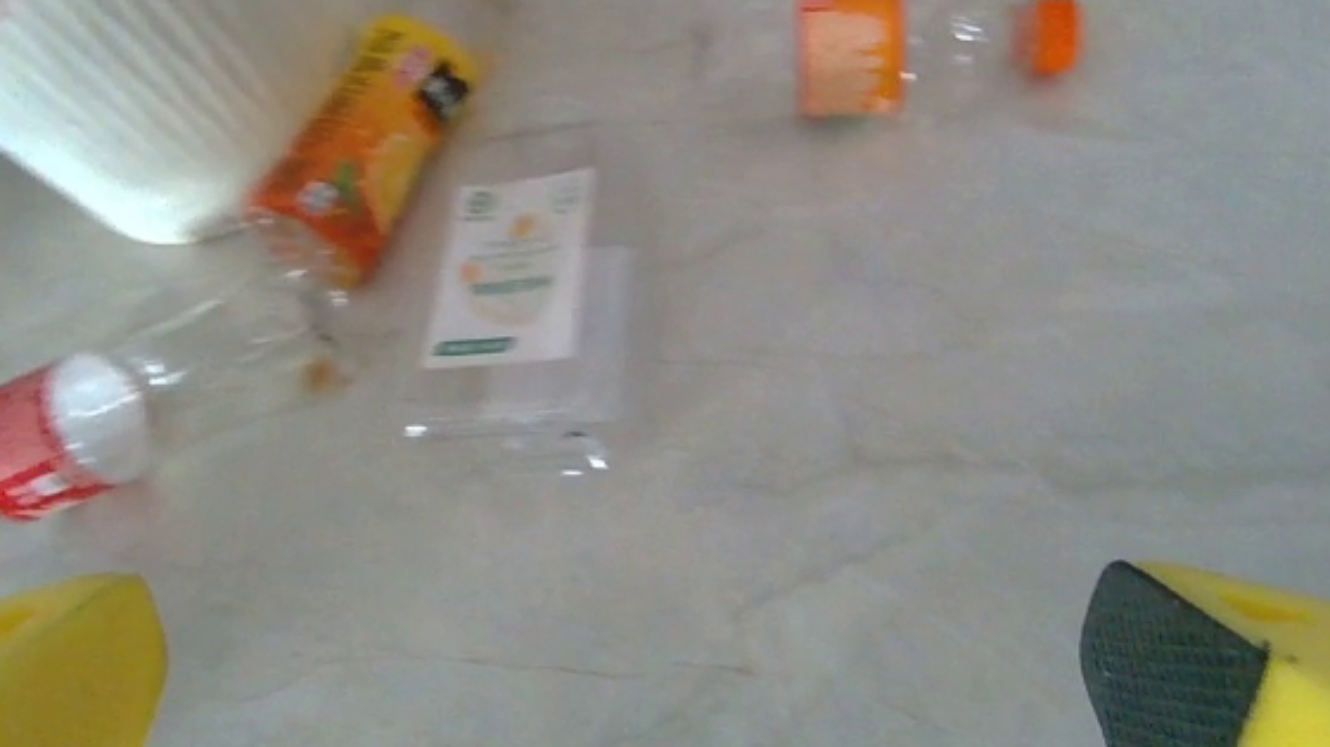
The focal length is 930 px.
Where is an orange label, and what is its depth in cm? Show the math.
Location: (847, 13)
Edge pixels: (800, 43), (904, 43)
Size in the image = 904 - 800 = 104 px
Real size: about 4.1 cm
Distance from the camera = focal length * real size / size in the image = 930 * 4.1 / 104 = 36.7 cm
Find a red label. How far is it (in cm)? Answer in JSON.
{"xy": [15, 458], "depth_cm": 38.1}
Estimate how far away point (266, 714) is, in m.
0.340
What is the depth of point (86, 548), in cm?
41.1
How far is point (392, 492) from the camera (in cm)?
37.8
